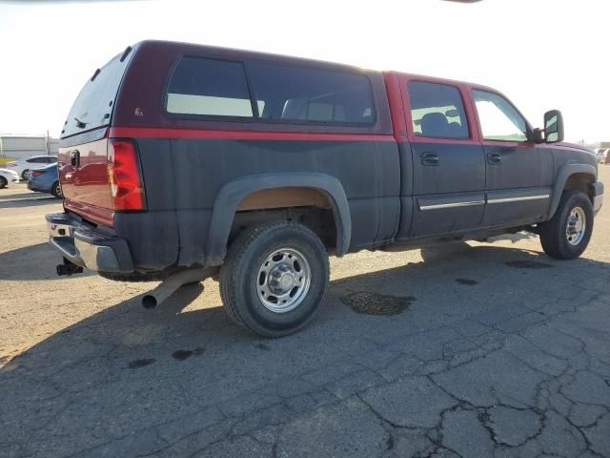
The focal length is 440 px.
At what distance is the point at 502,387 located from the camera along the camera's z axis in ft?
8.59

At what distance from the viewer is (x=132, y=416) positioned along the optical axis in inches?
92.2

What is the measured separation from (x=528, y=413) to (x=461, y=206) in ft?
7.83

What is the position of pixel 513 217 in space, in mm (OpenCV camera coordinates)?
(2341, -134, 4988)

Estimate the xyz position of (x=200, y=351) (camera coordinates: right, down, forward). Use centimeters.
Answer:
(-74, 87, 314)

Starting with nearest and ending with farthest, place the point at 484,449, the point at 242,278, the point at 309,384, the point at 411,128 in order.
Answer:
the point at 484,449
the point at 309,384
the point at 242,278
the point at 411,128

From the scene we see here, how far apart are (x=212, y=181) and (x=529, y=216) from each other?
3.95 m

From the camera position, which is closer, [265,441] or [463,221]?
[265,441]

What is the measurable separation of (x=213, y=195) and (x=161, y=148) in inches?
17.3

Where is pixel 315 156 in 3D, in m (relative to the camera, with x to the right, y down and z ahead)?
(0.08, -0.55, 3.36)

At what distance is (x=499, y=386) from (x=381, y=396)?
73 centimetres

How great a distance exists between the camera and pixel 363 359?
297 centimetres

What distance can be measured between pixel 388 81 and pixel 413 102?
1.14 feet

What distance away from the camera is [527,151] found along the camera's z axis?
5.01m

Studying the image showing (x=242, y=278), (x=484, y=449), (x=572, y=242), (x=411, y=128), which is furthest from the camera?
(x=572, y=242)

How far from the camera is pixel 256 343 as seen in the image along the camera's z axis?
327cm

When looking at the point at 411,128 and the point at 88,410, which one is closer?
the point at 88,410

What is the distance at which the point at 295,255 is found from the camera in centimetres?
346

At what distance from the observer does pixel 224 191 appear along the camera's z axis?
9.65 ft

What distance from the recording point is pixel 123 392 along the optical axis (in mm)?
2582

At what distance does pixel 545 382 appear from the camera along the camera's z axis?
2.69 m

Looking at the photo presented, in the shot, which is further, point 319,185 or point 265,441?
point 319,185

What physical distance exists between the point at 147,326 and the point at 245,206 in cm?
134
